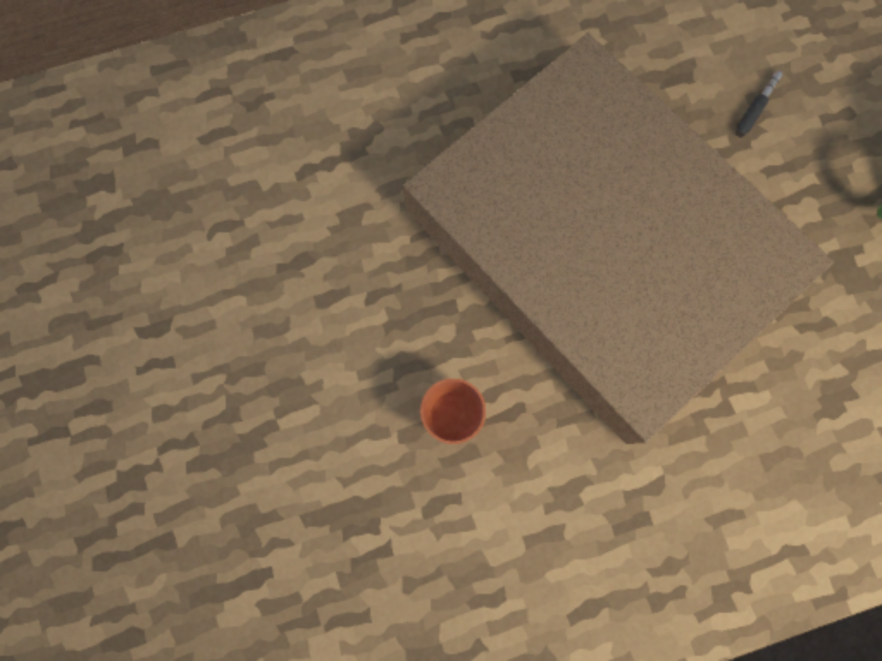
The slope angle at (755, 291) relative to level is 0°.
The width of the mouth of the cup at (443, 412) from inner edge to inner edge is 0.042m.
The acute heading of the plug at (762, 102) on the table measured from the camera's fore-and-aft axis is 36°.
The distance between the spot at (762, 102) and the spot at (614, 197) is 0.178m.
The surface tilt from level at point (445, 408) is 1°.
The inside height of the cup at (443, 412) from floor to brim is 0.031m.
